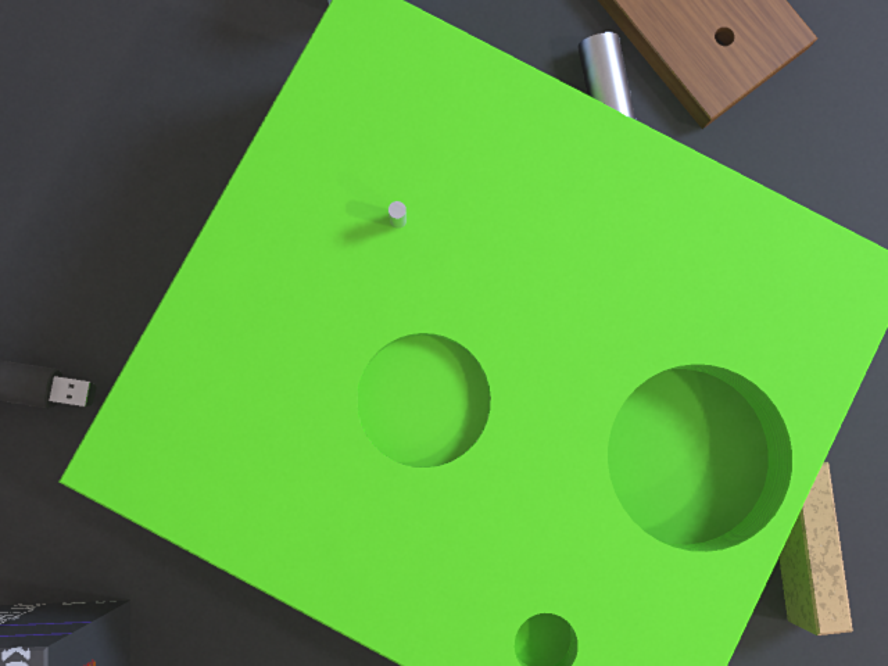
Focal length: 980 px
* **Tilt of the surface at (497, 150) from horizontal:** 0 degrees
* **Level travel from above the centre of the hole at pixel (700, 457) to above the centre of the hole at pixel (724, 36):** 14.5 cm
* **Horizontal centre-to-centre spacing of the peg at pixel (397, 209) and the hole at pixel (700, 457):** 10.2 cm
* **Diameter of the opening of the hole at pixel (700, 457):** 4.9 cm
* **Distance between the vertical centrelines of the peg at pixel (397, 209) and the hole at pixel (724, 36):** 13.5 cm
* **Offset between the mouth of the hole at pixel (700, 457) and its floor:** 1.8 cm
